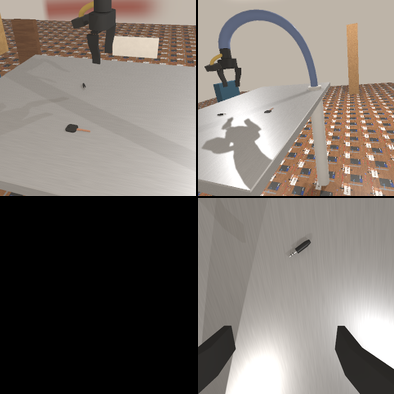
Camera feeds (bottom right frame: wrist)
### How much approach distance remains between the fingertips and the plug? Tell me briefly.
Close to 10.8 centimeters.

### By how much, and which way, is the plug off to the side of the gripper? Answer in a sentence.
I'd say 1.4 centimeters right.

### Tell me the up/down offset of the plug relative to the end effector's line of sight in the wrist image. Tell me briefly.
Approximately 7.1 centimeters up.

